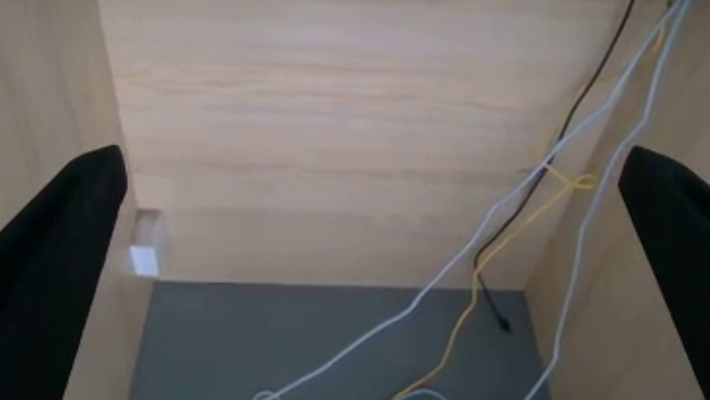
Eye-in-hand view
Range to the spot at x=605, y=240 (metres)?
About 1.032m.
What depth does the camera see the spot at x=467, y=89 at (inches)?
Its depth is about 38.3in.
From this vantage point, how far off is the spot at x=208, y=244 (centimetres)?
It's roughly 117.6cm from the lens.
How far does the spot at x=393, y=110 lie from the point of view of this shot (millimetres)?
That's 991mm.
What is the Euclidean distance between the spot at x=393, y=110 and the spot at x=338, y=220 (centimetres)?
About 25.3cm.
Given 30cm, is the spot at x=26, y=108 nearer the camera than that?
No.
